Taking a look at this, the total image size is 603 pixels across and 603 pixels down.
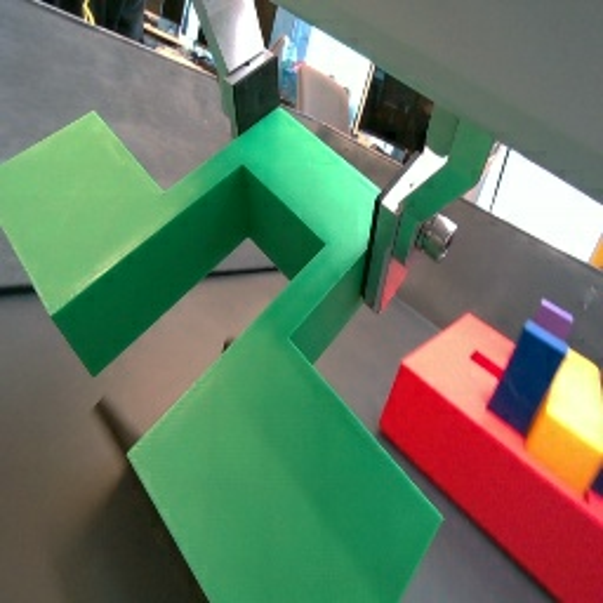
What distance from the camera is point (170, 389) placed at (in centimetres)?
26.2

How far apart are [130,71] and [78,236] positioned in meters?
0.350

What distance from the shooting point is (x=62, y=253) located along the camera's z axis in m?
0.104

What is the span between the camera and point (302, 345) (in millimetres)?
104

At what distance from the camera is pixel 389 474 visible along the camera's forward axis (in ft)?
0.266

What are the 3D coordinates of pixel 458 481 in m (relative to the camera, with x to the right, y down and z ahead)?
(0.123, 0.102, 0.275)

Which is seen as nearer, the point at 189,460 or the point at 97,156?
the point at 189,460

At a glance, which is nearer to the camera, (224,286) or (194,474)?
(194,474)

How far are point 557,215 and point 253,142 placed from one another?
4.022 feet

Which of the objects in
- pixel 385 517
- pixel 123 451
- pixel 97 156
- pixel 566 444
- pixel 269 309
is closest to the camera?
pixel 385 517

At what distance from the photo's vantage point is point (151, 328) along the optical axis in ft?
1.009

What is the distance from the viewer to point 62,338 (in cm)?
26.1

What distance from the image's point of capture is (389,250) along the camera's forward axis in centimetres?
10.3

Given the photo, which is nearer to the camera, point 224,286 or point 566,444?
point 566,444

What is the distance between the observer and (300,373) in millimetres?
92

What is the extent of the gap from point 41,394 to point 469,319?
1.444ft

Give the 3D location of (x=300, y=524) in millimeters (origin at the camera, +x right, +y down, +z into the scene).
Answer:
(1, 34, 75)

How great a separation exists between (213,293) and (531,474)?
0.303m

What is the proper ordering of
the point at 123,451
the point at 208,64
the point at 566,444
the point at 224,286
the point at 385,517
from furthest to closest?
1. the point at 208,64
2. the point at 224,286
3. the point at 566,444
4. the point at 123,451
5. the point at 385,517

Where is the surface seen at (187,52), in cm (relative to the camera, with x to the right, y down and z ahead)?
(-79.7, -138.1, 270.2)

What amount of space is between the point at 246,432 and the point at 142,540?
0.432 feet

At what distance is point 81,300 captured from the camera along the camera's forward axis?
100 millimetres

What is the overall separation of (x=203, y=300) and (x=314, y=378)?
300 mm
